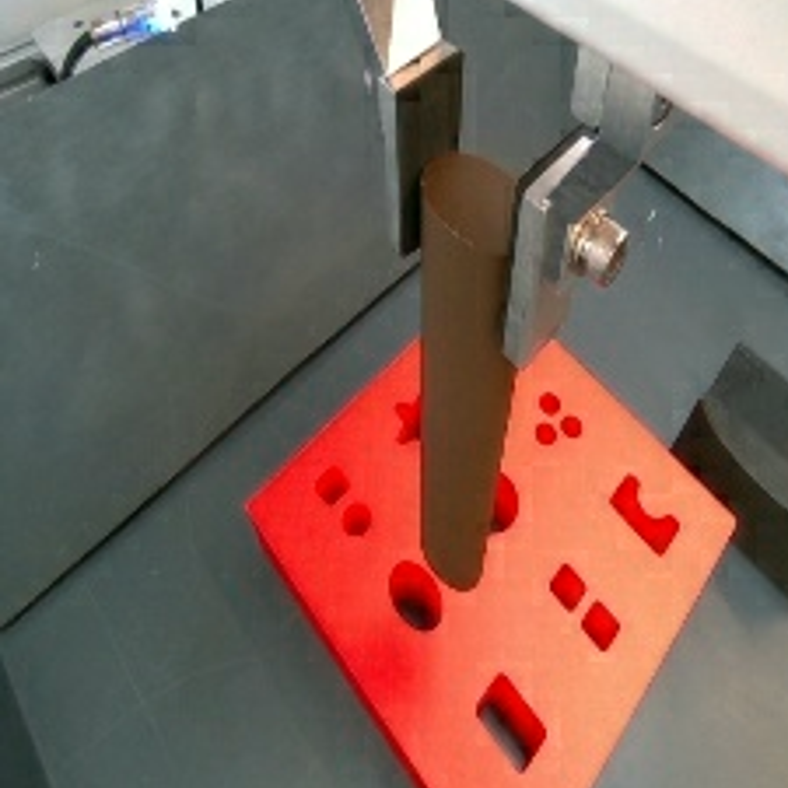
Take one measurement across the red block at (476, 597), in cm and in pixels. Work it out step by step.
Actual size ~ 23.0 cm
Edges: (367, 702), (648, 434)
Size in the image = sqrt((648 - 367)**2 + (702 - 434)**2) = 388 px
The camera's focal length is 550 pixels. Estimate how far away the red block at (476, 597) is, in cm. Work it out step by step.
Distance = focal length * actual size / size in the image = 550 * 23.0 / 388 = 32.6 cm
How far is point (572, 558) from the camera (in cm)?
34.2
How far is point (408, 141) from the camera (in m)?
0.142
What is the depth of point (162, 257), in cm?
39.3
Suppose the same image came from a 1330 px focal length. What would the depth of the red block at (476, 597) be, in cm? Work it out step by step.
Distance = focal length * actual size / size in the image = 1330 * 23.0 / 388 = 78.8 cm
